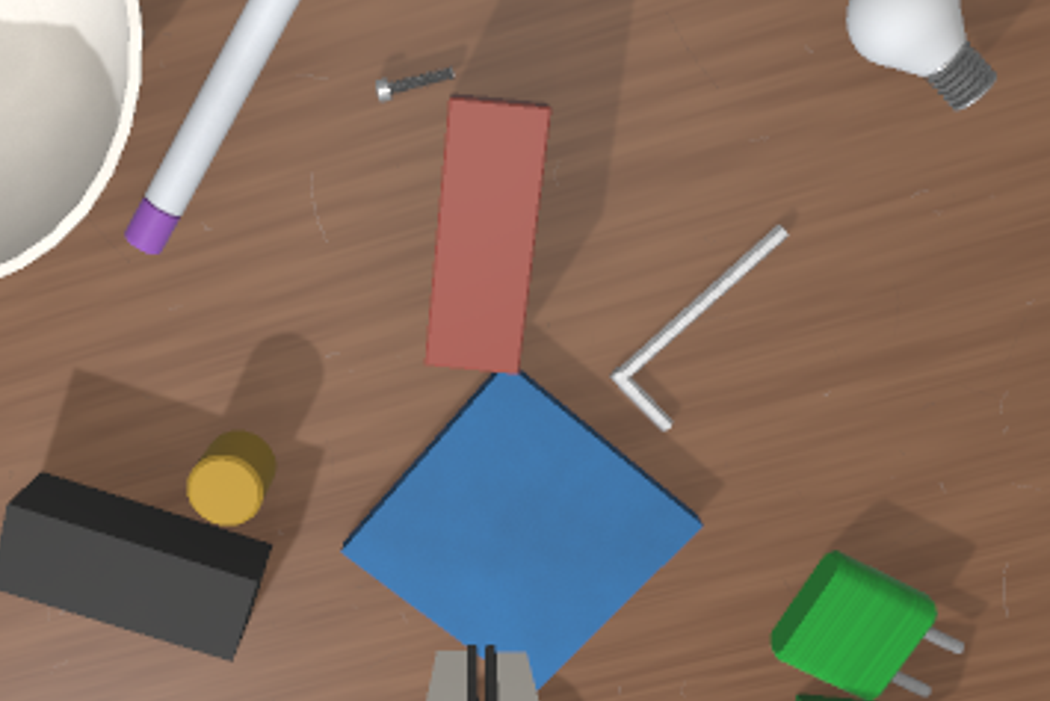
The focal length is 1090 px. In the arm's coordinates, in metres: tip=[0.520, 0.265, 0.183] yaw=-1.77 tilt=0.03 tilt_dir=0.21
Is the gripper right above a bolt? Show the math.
Bolt: pixel (412, 84)
Where the gripper would land: (480, 309)
Offset right in the image ≈ -0.020 m
Offset up in the image ≈ 0.059 m
Image right, in the arm's axes = (cos(yaw), sin(yaw)) = (cos(-1.77), sin(-1.77)) = (-0.198, -0.980)
Image up, in the arm's axes = (-sin(yaw), cos(yaw)) = (0.980, -0.198)
Move = offset right · image right + offset up · image up = -0.020 · (-0.198, -0.980) + 0.059 · (0.980, -0.198) = (0.062, 0.008) m
New position = tip + move = (0.520, 0.265) + (0.062, 0.008) = (0.582, 0.273) m
Distance to move = √(0.062² + 0.008²) = 0.063 m
Lined up (within 0.02 m)? 0.063 ≥ 0.02, so no
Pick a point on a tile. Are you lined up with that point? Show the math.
Tile: pixel (522, 527)
Where the gripper would land: (480, 309)
Offset right in the image ≈ 0.014 m
Offset up in the image ≈ -0.077 m
Image right, in the arm's axes = (cos(yaw), sin(yaw)) = (cos(-1.77), sin(-1.77)) = (-0.198, -0.980)
Image up, in the arm's axes = (-sin(yaw), cos(yaw)) = (0.980, -0.198)
Move = offset right · image right + offset up · image up = 0.014 · (-0.198, -0.980) + (-0.077) · (0.980, -0.198) = (-0.078, 0.002) m
New position = tip + move = (0.520, 0.265) + (-0.078, 0.002) = (0.442, 0.267) m
Distance to move = √((-0.078)² + 0.002²) = 0.078 m
Lined up (within 0.02 m)? 0.078 ≥ 0.02, so no
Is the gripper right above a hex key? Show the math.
Hex key: pixel (684, 320)
Where the gripper would land: (480, 309)
Offset right in the image ≈ 0.062 m
Offset up in the image ≈ -0.009 m
Image right, in the arm's axes = (cos(yaw), sin(yaw)) = (cos(-1.77), sin(-1.77)) = (-0.198, -0.980)
Image up, in the arm's axes = (-sin(yaw), cos(yaw)) = (0.980, -0.198)
Move = offset right · image right + offset up · image up = 0.062 · (-0.198, -0.980) + (-0.009) · (0.980, -0.198) = (-0.021, -0.059) m
New position = tip + move = (0.520, 0.265) + (-0.021, -0.059) = (0.499, 0.206) m
Distance to move = √((-0.021)² + (-0.059)²) = 0.063 m
Lined up (within 0.02 m)? 0.063 ≥ 0.02, so no
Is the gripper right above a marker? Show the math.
Marker: pixel (255, 34)
Where the gripper would land: (480, 309)
Offset right in the image ≈ -0.064 m
Offset up in the image ≈ 0.073 m
Image right, in the arm's axes = (cos(yaw), sin(yaw)) = (cos(-1.77), sin(-1.77)) = (-0.198, -0.980)
Image up, in the arm's axes = (-sin(yaw), cos(yaw)) = (0.980, -0.198)
Move = offset right · image right + offset up · image up = -0.064 · (-0.198, -0.980) + 0.073 · (0.980, -0.198) = (0.084, 0.048) m
New position = tip + move = (0.520, 0.265) + (0.084, 0.048) = (0.604, 0.313) m
Distance to move = √(0.084² + 0.048²) = 0.097 m
Lined up (within 0.02 m)? 0.097 ≥ 0.02, so no
